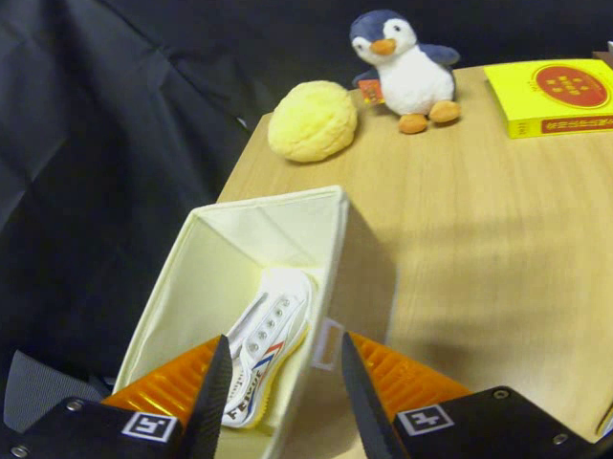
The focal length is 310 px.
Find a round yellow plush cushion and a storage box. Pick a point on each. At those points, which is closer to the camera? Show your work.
Round yellow plush cushion: pixel (314, 120), depth ~ 46.7 cm
Storage box: pixel (301, 229), depth ~ 29.2 cm
Compare the depths: 29.2 < 46.7
Answer: storage box
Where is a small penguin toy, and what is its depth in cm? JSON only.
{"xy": [411, 64], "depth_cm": 39.2}
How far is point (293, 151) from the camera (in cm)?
51.0
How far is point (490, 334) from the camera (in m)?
0.23
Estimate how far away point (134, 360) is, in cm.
24.3
